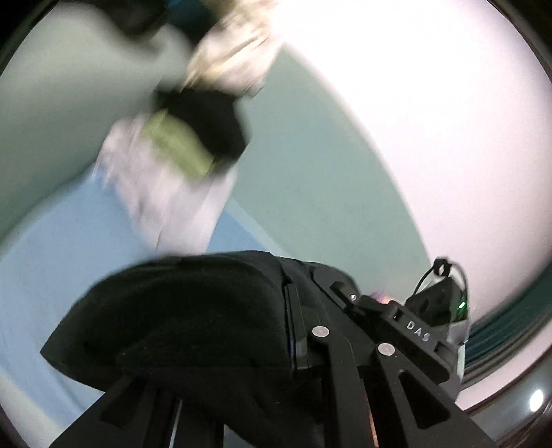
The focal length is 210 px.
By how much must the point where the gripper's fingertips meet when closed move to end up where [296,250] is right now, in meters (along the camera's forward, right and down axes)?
(0.522, 0.074, 0.019)

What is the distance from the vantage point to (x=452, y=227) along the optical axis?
2.154 feet

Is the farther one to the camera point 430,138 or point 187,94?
point 430,138

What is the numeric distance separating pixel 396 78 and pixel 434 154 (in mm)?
270

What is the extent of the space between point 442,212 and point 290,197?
0.605m

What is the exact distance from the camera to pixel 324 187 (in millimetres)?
546

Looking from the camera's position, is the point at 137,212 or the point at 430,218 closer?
the point at 137,212

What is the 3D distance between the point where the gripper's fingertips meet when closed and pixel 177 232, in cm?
26.7

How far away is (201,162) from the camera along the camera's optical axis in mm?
350

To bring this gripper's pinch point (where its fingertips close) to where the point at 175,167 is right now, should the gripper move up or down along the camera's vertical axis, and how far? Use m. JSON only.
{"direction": "up", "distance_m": 0.150}

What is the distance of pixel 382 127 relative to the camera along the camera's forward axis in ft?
1.606

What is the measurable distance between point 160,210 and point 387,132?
597mm

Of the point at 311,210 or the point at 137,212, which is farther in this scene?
the point at 311,210

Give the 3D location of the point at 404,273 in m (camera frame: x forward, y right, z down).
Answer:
(0.730, 0.532, 0.163)

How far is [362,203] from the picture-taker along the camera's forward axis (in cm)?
57.1

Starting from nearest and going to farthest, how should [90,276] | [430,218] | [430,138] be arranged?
[90,276] < [430,138] < [430,218]

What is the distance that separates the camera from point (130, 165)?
0.938ft

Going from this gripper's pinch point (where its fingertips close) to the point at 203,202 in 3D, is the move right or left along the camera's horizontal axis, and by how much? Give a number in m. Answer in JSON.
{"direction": "left", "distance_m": 0.127}

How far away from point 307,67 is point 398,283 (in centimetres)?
83.4

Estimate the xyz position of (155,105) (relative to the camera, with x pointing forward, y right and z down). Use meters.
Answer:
(0.299, -0.215, -0.233)

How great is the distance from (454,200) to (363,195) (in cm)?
44.1

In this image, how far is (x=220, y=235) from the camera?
466mm

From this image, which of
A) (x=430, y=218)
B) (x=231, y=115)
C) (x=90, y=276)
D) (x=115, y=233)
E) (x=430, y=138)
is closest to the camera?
(x=90, y=276)

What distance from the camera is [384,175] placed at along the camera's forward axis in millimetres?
527

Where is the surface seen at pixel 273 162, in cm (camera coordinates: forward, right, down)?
(51.2, 0.3, -17.3)

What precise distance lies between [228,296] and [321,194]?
49.5cm

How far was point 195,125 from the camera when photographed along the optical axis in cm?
32.1
